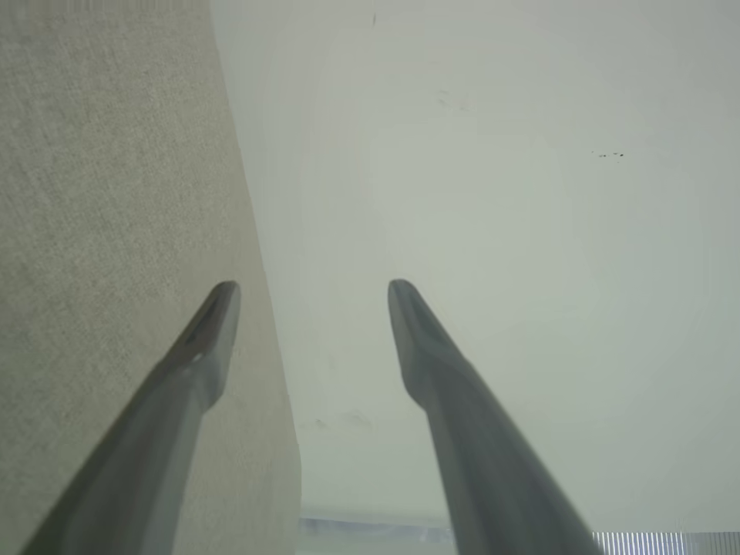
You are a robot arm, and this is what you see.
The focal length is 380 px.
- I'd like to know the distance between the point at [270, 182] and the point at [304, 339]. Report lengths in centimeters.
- Around 35.1 cm.
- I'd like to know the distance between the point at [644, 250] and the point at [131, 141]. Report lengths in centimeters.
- Around 79.1 cm.
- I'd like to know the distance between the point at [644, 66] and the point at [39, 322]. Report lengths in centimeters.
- Around 71.8 cm.
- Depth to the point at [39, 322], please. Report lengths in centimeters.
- Around 13.2 cm.
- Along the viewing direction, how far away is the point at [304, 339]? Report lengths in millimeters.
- Looks like 800 mm.
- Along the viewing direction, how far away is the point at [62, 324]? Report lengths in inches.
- Approximately 5.6 in.
